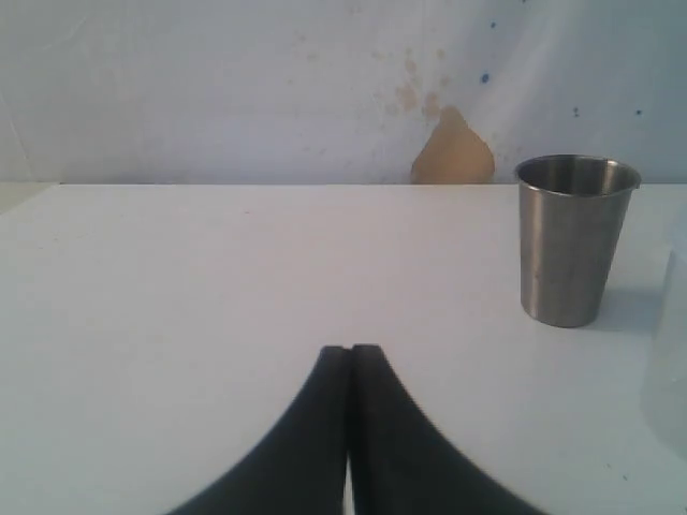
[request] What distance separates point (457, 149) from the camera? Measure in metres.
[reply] 0.70
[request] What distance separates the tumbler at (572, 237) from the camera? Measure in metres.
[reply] 0.39
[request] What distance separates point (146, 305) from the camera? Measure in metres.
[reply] 0.49
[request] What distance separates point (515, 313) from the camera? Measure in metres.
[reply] 0.45
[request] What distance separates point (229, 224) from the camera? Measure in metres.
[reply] 0.64
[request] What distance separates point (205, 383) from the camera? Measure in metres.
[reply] 0.39
